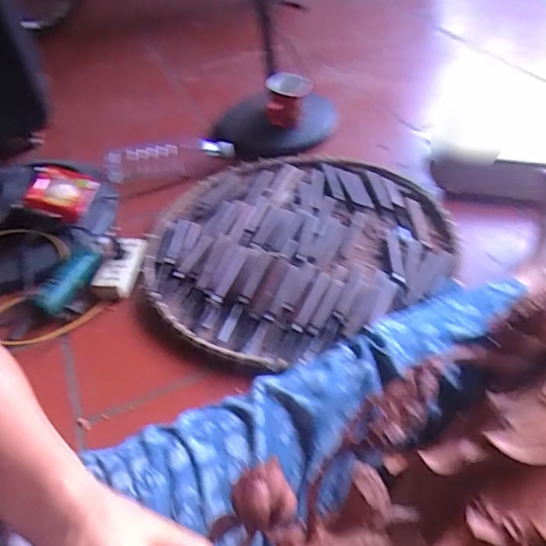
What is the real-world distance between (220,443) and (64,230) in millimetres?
563

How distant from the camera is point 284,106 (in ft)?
3.217

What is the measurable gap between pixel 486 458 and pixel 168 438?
27.5cm

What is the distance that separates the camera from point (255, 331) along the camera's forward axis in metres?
0.741

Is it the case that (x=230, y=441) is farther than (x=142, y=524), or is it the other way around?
(x=230, y=441)

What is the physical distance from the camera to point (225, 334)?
751 mm

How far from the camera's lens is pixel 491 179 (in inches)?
34.09

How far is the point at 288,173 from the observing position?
3.241 ft

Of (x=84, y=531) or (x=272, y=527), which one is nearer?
(x=84, y=531)

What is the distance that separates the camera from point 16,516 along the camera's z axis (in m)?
0.286

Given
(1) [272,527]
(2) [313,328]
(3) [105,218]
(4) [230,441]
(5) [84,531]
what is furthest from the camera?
(3) [105,218]

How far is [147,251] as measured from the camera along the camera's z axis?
0.867m

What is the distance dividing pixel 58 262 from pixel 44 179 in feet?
0.541

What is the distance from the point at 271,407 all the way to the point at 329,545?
151 mm

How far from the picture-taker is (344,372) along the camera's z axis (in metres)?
0.535

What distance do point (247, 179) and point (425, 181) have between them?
0.342m

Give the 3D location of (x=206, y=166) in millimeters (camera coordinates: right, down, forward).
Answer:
(-136, -218, 1025)

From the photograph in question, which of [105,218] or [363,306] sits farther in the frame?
[105,218]

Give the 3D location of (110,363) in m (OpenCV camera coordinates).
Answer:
(-0.243, 0.134, 0.748)

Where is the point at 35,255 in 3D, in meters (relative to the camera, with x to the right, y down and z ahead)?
(-0.406, -0.030, 0.857)

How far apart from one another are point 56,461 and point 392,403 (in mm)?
235

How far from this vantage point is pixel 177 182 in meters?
1.012

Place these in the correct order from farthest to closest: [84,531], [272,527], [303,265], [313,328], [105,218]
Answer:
[105,218] → [303,265] → [313,328] → [272,527] → [84,531]
